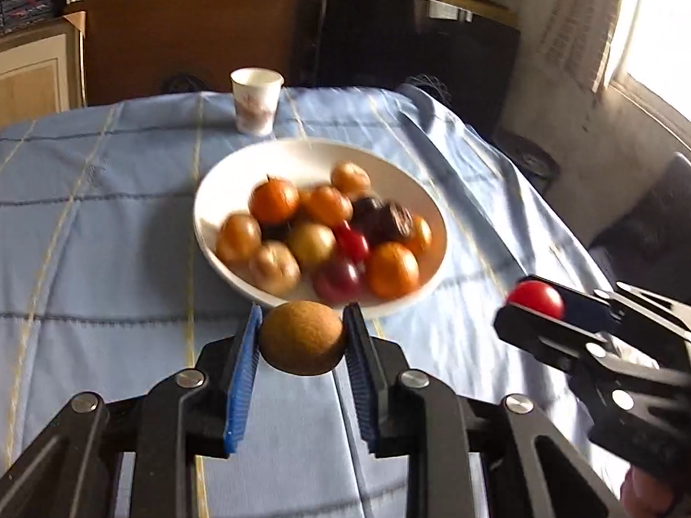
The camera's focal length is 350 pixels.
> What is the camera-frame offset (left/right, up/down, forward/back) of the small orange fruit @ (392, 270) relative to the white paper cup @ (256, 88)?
Right: 0.135 m, then down: 0.223 m, then back: 0.162 m
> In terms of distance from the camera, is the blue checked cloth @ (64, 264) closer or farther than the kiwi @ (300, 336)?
Farther
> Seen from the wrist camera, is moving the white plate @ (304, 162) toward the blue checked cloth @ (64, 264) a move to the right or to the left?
Left
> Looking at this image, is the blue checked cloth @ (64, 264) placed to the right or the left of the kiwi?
Left
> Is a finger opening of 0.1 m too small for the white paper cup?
No
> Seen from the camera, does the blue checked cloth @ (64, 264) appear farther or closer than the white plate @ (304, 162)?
Closer
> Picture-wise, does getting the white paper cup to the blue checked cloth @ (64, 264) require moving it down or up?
Down
